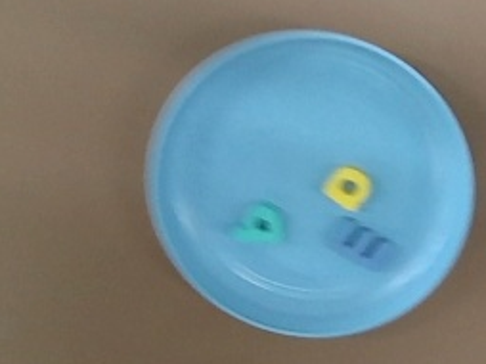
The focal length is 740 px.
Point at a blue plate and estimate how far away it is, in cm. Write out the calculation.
Location: (310, 175)
Endpoints: (148, 183), (473, 183)
Span in pixels = 473 - 148 = 325 px
Physical span ≈ 19.7 cm
Depth = focal length * physical span / span in pixels = 740 * 19.7 / 325 = 44.9 cm
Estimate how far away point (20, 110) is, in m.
0.469
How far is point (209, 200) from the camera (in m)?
0.476
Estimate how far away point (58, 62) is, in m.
0.460
